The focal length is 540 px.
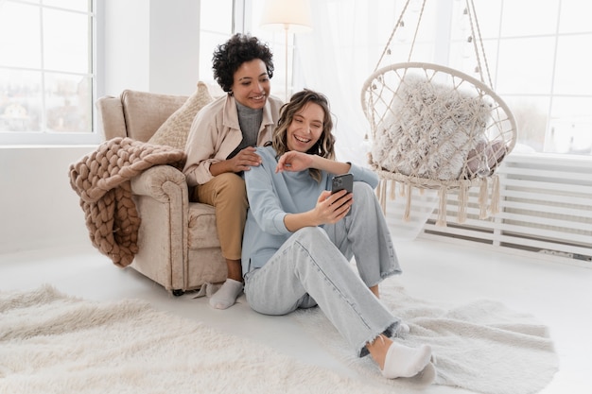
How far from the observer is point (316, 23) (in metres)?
3.86

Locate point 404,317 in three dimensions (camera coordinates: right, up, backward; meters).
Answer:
(0.39, -0.43, -1.95)

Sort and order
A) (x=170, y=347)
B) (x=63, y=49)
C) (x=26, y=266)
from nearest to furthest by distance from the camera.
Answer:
(x=170, y=347) → (x=26, y=266) → (x=63, y=49)

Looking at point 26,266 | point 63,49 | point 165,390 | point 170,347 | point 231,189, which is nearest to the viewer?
point 165,390

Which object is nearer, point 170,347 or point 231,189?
point 170,347

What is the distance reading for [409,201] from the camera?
9.25 ft

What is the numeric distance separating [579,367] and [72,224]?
101 inches

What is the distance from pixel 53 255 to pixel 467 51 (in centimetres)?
283

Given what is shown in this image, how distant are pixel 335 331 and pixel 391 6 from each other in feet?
8.15

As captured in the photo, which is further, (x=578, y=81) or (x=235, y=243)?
(x=578, y=81)

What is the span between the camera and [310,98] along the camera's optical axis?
6.15ft

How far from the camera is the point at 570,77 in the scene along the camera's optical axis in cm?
340

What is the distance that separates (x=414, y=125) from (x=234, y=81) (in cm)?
91

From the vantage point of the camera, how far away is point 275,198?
182cm

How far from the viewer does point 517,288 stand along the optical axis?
2486 mm

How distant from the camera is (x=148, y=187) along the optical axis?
2.07 metres

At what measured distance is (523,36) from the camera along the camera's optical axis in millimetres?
3518

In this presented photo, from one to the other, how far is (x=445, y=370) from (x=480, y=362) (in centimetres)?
14

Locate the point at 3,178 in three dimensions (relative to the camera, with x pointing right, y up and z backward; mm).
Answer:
(-1494, 97, -2770)

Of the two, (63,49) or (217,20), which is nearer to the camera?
(63,49)

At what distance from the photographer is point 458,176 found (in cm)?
262

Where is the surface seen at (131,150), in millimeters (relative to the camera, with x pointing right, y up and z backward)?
(-657, 186, -2172)

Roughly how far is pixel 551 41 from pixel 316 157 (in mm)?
2372
